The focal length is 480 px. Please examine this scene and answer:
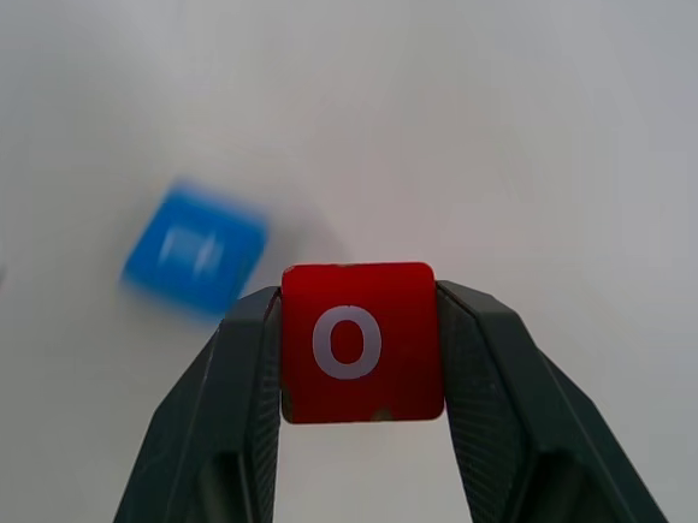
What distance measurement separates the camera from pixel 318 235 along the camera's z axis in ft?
0.56

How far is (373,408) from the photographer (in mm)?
92

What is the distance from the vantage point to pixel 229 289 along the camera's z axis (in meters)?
0.14

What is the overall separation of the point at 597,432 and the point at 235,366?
1.98 inches

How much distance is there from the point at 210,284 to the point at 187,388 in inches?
3.00

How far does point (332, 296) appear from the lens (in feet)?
0.32

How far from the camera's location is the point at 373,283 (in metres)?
0.10

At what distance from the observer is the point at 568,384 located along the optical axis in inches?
2.67

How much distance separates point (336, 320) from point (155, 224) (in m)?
0.08

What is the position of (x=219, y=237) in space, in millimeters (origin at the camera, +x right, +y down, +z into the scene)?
(-40, -7, 146)

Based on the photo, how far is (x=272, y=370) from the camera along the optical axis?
0.08 meters

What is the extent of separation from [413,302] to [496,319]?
22 mm

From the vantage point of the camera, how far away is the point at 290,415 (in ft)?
0.31

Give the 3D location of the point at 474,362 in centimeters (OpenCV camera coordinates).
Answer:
(2.0, 1.6, 7.5)

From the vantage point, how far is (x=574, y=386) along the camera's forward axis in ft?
0.22

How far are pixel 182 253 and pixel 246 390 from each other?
0.286 feet

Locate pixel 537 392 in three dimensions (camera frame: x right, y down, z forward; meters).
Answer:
(0.025, 0.018, 0.065)

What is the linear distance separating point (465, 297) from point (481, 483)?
0.105ft
